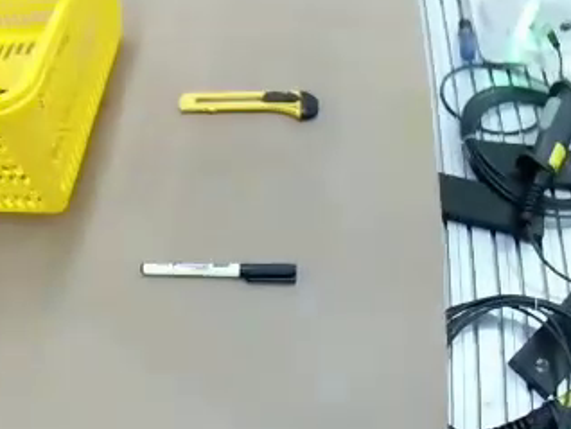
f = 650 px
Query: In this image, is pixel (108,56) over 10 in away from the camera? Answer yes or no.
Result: yes
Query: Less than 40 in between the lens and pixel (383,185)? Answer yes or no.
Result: yes
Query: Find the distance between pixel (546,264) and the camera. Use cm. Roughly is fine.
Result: 72 cm
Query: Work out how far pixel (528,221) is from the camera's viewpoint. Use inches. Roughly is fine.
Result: 29 in
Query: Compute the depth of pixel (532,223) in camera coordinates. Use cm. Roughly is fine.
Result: 74 cm
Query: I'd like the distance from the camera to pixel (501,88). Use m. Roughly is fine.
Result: 0.90 m
